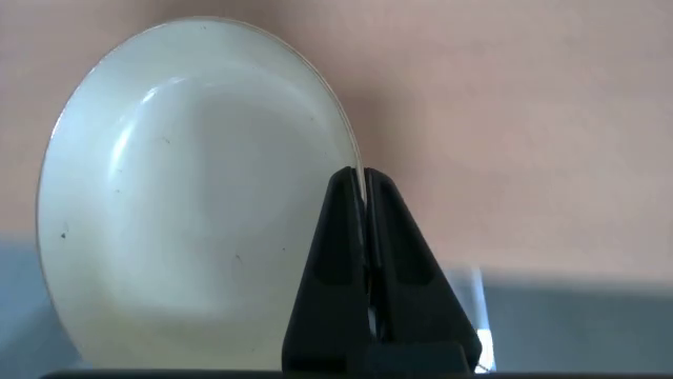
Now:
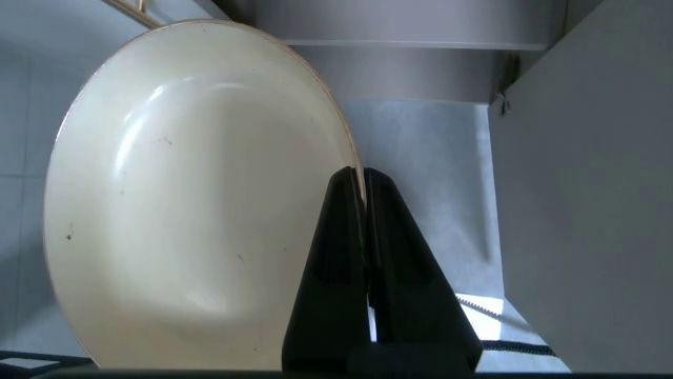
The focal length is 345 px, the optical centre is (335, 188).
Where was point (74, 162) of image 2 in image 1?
moved
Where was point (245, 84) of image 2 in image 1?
moved
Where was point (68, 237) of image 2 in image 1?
moved
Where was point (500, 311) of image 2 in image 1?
out of view
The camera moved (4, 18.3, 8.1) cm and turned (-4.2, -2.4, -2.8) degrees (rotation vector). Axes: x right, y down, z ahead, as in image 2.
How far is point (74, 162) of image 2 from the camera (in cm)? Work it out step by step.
Match in image 1: it moved, so can't triangulate
Depth by eye ≈ 15.3 cm
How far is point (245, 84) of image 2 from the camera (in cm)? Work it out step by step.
Match in image 1: it moved, so can't triangulate
Depth by eye ≈ 15.2 cm
